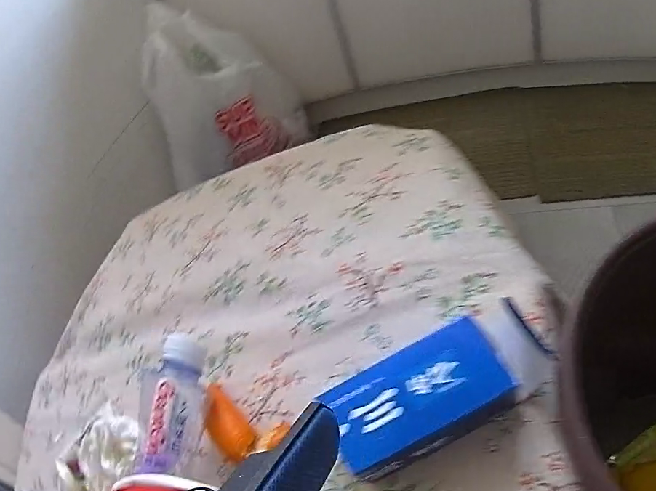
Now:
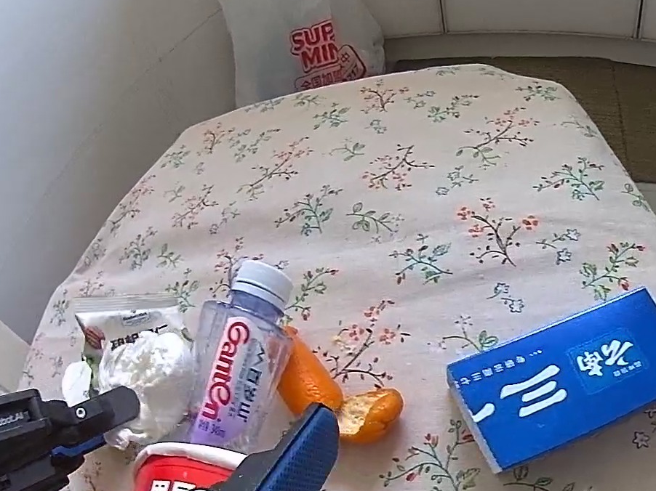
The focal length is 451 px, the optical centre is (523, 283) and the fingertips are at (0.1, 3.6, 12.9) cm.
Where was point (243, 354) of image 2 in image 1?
[171, 405]
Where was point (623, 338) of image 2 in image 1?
[450, 359]
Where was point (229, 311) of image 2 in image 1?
[159, 374]
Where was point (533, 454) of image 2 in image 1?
[378, 462]
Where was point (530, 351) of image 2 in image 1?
[374, 379]
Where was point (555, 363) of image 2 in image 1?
[394, 386]
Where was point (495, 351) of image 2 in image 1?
[348, 381]
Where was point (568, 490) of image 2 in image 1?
out of view
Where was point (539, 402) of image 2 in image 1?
[379, 420]
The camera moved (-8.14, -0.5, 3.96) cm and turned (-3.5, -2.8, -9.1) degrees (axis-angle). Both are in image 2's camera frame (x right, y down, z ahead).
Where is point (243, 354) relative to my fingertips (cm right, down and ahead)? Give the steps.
Match in image 1: (171, 405)
Lens distortion: too large to triangulate
Depth ≈ 17.3 cm
Right of the camera ≈ -12.7 cm
Down from the camera ≈ 3.2 cm
From the fingertips = (right, down, depth) - fingertips = (-12.7, 3.2, 17.3) - (0.1, 3.6, 12.9) = (-12.8, -0.4, 4.4) cm
Would the fingertips close on that exact spot? no
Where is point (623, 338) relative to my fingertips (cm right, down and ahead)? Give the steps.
Match in image 1: (450, 359)
Lens distortion: small
Without the rotation = (450, 359) rotated by (3.5, 2.8, 9.1) degrees = (464, 320)
Disparity in x = 464 - 623 = -159 px
Pixels from centre = 464 - 523 = -59 px
Depth = (focal length * move right - pixels from centre * move ahead) / disparity = (451 * (-8.14) - (-59) * 3.96) / (-159) = (-3671.14 - (-233.64)) / (-159) = -3437.5 / (-159) = 21.6 cm
Right of the camera = (x - centre x) * depth / focal length = (623 - 523) * 21.6 / 451 = 4.8 cm
Down from the camera = (y - centre y) * depth / focal length = (338 - 283) * 21.6 / 451 = 2.6 cm
From the fingertips = (right, down, depth) - fingertips = (4.8, 2.6, 21.6) - (0.1, 3.6, 12.9) = (4.7, -1.0, 8.7) cm
Would the fingertips close on that exact spot? no
